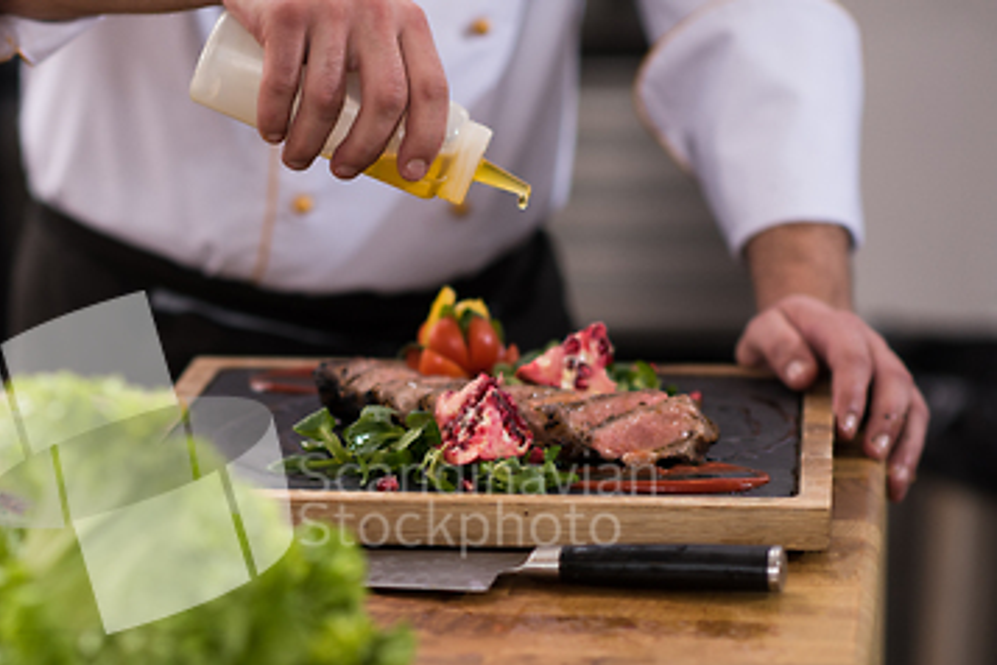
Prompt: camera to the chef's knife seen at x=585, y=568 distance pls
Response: 114.5 cm.

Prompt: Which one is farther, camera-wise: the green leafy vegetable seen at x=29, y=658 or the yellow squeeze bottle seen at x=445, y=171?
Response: The yellow squeeze bottle.

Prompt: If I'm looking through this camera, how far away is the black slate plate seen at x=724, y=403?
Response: 146.3 cm.

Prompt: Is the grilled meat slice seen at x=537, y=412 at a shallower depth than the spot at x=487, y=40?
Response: Yes.

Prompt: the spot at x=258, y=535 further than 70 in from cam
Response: No.

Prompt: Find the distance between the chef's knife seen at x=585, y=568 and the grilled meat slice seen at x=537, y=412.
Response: 21.8 cm.

